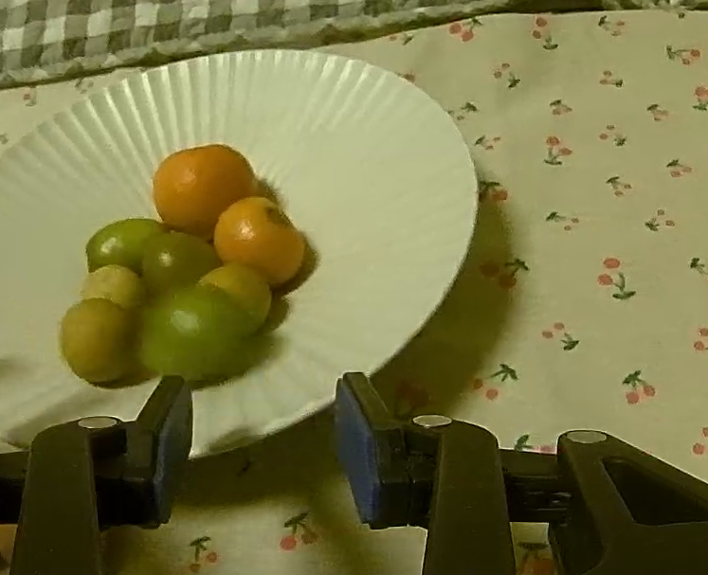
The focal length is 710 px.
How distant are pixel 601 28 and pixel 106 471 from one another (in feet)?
1.087

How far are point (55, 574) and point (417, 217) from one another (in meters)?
0.194

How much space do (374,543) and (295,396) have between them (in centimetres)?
5.0

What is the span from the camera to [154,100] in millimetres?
313

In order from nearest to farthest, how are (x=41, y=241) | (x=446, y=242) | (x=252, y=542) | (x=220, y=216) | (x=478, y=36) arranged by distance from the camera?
(x=252, y=542), (x=446, y=242), (x=220, y=216), (x=41, y=241), (x=478, y=36)

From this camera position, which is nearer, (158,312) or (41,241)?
(158,312)

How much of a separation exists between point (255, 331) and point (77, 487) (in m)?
0.158

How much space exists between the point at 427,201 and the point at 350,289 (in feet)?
0.135

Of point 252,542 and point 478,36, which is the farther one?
point 478,36

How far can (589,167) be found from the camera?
292 millimetres

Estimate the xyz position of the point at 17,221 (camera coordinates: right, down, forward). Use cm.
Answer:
(-14.1, -2.6, 27.3)

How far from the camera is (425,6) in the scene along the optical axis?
0.360 m

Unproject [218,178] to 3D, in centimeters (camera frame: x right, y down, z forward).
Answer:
(-5.1, -4.1, 26.2)

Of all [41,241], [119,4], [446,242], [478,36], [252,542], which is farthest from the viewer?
[119,4]

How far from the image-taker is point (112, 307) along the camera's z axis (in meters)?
0.215

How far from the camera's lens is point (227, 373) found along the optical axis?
0.218 metres

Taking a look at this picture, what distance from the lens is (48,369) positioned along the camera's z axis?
22.2 centimetres

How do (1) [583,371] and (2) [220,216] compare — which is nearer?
(1) [583,371]

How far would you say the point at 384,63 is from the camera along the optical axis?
0.349 metres

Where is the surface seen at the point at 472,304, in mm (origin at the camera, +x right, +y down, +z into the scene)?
(43, 6, 252)

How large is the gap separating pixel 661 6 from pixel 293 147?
9.46 inches

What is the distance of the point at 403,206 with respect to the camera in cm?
24.9

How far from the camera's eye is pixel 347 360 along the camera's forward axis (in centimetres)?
19.9
